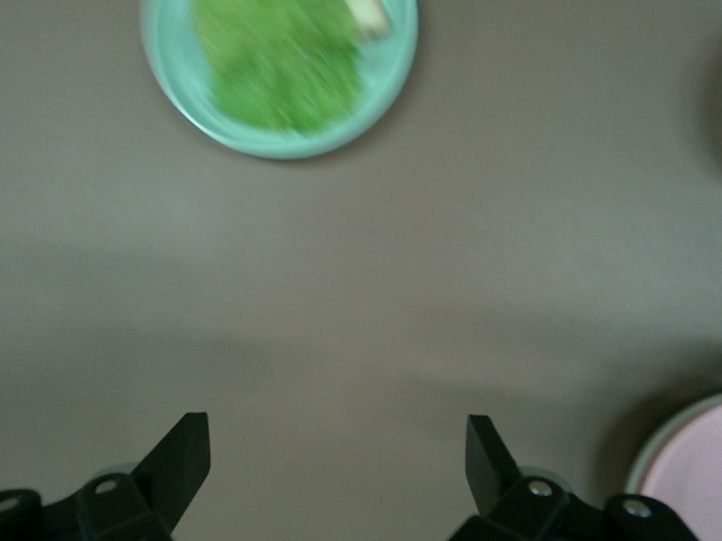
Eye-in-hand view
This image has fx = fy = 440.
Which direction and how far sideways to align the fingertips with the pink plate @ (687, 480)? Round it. 0.24 metres right
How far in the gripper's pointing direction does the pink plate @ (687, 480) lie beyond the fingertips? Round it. approximately 0.14 metres
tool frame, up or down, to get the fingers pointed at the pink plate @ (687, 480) down
